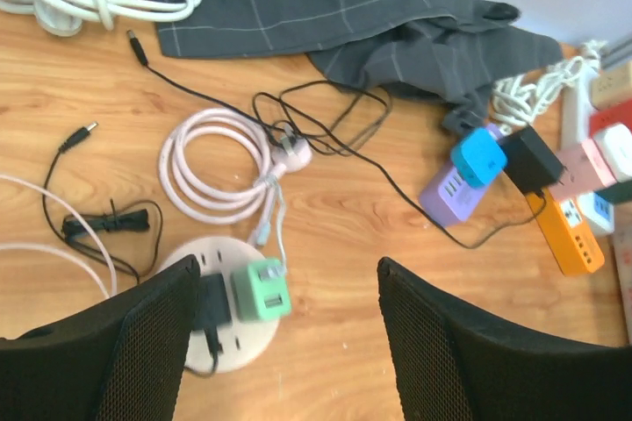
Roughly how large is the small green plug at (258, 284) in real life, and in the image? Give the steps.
Real span ~ 4.0 cm
Endpoints: (255, 261), (265, 321)
Apparent span = sqrt((265 - 255)**2 + (321 - 261)**2) = 61 px
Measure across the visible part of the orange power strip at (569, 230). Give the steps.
Real span ~ 5.7 cm
Endpoints: (547, 242), (586, 222)
Apparent span = sqrt((586 - 547)**2 + (242 - 222)**2) = 44 px
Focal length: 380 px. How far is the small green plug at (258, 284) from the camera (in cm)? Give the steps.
Distance = focal length * real span / apparent span = 380 * 4.0 / 61 = 24.9 cm
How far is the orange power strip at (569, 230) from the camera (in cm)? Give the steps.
Distance = focal length * real span / apparent span = 380 * 5.7 / 44 = 49.2 cm
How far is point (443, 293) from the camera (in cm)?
10.4
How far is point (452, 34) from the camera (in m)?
0.459
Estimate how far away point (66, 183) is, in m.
0.289
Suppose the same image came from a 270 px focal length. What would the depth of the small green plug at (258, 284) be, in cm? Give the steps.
Distance = focal length * real span / apparent span = 270 * 4.0 / 61 = 17.7 cm
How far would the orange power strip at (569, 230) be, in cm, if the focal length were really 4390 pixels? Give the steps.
Distance = focal length * real span / apparent span = 4390 * 5.7 / 44 = 568.7 cm
